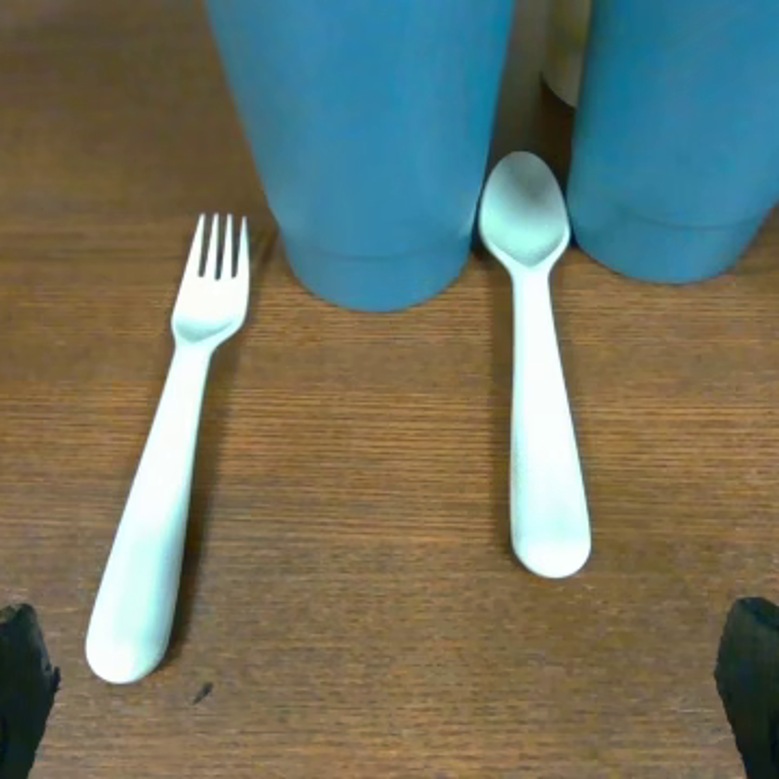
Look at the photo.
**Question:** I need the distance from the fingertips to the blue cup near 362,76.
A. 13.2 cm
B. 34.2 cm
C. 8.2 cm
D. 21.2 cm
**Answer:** A. 13.2 cm

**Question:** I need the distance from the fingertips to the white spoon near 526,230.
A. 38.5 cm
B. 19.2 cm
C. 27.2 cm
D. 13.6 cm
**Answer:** B. 19.2 cm

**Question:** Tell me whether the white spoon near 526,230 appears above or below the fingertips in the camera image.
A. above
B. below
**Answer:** A. above

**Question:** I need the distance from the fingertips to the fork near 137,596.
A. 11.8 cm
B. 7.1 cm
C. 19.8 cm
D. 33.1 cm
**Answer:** A. 11.8 cm

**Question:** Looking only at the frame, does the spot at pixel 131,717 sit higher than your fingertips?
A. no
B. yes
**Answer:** A. no

